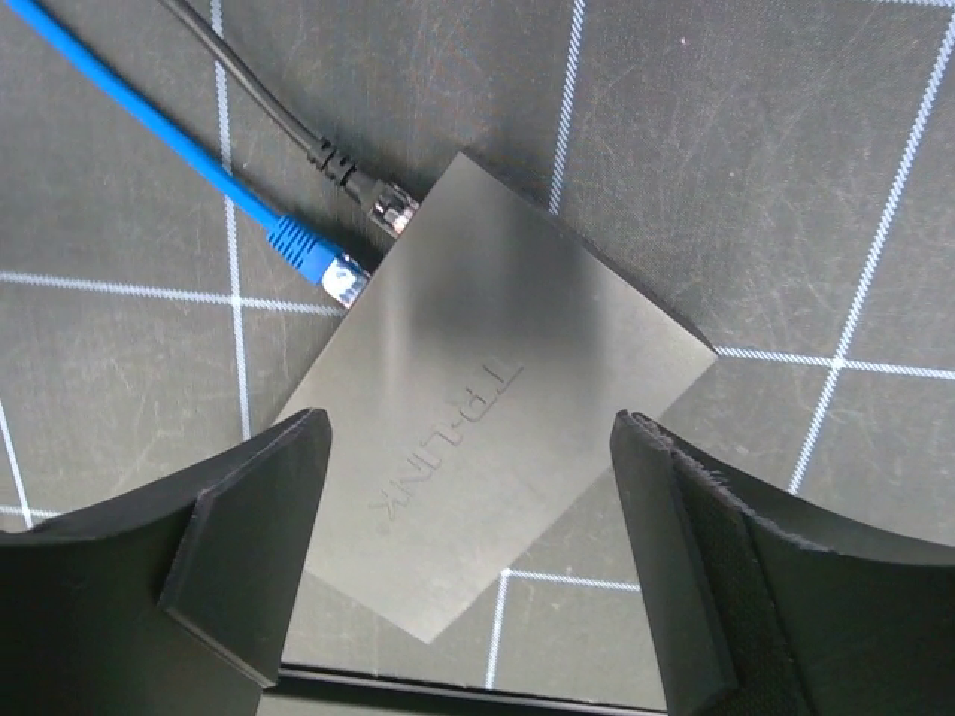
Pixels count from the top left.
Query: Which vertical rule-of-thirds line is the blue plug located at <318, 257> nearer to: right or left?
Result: Left
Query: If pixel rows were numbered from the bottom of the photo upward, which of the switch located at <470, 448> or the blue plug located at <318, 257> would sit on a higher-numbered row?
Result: The blue plug
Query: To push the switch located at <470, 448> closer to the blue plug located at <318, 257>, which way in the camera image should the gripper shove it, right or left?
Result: Left
